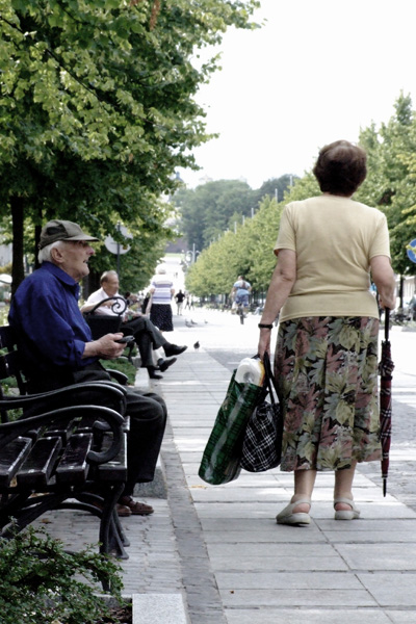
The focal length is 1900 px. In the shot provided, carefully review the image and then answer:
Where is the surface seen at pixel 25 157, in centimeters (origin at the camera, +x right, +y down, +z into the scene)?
(-293, -248, 3040)

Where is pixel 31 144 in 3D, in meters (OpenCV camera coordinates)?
(-2.37, -2.26, 25.48)

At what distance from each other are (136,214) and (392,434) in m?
21.3

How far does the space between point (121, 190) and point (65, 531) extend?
26286mm

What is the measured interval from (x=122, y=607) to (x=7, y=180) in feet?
84.4

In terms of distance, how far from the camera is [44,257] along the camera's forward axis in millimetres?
9684

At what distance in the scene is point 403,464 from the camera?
1395 centimetres

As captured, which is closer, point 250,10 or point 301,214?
point 301,214

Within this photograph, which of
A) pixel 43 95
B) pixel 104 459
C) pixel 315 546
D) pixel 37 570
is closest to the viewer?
pixel 37 570

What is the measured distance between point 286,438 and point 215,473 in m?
0.46

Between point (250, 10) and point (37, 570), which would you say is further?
point (250, 10)

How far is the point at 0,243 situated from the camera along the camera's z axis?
6130 cm

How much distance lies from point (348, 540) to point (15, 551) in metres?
3.79

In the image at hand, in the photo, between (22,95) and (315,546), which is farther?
(22,95)

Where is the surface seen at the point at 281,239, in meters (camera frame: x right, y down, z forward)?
(0.39, -0.39, 10.20)

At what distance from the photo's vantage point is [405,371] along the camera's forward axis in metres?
30.7

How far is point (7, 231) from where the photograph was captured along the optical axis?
53.3m

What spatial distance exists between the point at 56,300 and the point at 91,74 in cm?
1236

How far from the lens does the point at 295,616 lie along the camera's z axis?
707cm

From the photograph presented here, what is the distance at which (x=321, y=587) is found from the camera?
7784mm

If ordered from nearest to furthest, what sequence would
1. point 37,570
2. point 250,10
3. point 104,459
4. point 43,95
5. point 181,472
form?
point 37,570 < point 104,459 < point 181,472 < point 43,95 < point 250,10

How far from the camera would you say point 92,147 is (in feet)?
81.8

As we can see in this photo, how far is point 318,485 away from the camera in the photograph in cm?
1228
